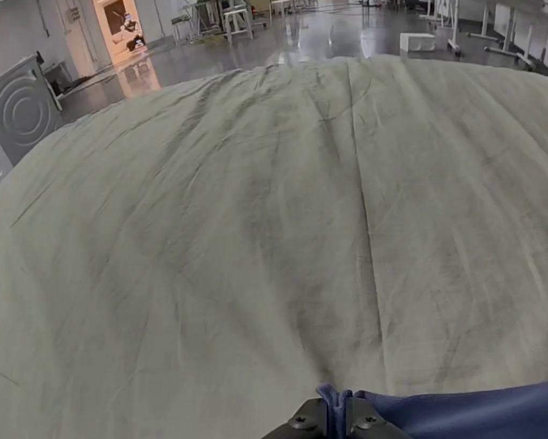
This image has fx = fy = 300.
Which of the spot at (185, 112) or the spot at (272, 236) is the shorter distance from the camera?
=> the spot at (272, 236)
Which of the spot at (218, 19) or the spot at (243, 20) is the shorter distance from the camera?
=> the spot at (243, 20)
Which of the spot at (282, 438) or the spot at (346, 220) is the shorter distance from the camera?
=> the spot at (282, 438)
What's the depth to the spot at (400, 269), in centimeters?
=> 17.3 centimetres
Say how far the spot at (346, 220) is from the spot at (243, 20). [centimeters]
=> 474.3 centimetres
